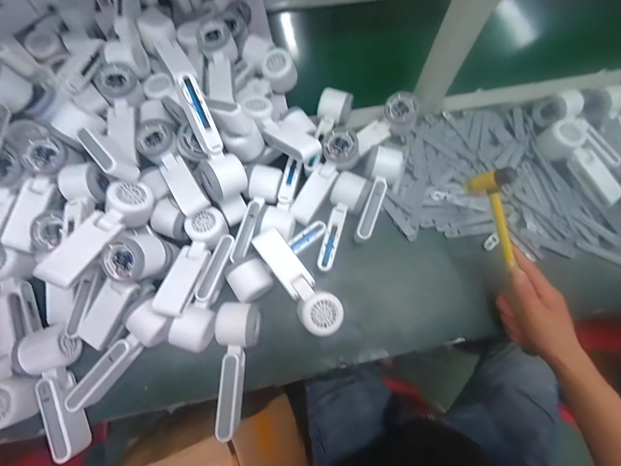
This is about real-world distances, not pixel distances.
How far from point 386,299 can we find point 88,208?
46.2 centimetres

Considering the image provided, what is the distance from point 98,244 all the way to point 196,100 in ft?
0.735

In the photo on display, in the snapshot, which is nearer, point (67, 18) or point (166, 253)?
point (166, 253)

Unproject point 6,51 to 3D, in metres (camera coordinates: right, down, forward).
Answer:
(-0.436, -0.261, 0.417)

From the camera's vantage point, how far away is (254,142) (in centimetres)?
44.9

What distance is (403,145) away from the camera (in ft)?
1.761

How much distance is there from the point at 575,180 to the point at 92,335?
2.668ft

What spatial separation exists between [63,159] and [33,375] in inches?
11.63

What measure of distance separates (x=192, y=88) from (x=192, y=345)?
1.124 ft

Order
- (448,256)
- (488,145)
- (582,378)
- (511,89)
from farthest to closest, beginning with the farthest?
(511,89)
(488,145)
(448,256)
(582,378)

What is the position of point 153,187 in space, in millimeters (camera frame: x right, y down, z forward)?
(-242, -71, 450)

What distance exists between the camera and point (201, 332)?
0.402m

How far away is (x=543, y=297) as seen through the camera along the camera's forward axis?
0.386 metres

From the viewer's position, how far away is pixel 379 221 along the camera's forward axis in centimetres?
49.6

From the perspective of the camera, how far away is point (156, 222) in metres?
0.450

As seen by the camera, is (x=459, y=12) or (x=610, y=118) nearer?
(x=459, y=12)

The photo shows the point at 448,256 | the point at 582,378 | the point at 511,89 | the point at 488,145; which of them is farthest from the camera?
the point at 511,89

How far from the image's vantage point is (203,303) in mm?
421

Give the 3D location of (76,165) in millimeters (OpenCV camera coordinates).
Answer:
(-342, -98, 426)

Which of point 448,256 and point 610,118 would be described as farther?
point 610,118

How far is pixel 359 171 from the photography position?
493mm

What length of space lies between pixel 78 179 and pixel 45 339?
0.734 ft

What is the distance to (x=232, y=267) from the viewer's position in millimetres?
438
